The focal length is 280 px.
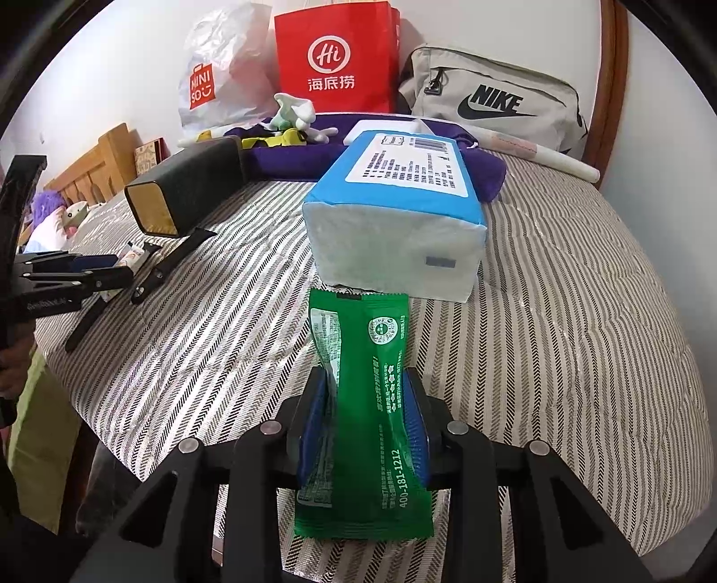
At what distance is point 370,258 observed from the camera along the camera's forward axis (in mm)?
139

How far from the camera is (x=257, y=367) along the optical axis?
0.131 meters

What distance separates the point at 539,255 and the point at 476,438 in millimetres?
183

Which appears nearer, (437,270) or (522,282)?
(437,270)

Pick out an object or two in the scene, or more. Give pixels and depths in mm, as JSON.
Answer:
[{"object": "green packet", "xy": [363, 413], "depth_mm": 100}, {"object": "striped bed", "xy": [583, 337], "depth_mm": 137}, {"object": "blue tissue pack", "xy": [399, 224], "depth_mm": 121}]

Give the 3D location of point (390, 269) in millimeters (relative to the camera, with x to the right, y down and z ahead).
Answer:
(14, -18, 143)

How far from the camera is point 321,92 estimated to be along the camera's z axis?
419 millimetres

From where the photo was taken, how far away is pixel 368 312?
0.131m

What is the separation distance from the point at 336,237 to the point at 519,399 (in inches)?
4.81

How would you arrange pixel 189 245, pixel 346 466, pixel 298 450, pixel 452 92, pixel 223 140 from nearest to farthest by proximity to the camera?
pixel 298 450 < pixel 346 466 < pixel 189 245 < pixel 223 140 < pixel 452 92

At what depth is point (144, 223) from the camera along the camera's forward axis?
0.212 m

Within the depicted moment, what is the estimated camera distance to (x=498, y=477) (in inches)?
2.40

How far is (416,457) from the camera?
0.072 m

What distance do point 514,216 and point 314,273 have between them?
0.195 meters

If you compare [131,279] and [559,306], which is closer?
[559,306]

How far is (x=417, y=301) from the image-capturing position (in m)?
0.155

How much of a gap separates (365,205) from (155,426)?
0.155m

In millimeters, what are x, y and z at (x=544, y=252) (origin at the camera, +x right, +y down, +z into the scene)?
(152, -43, 193)
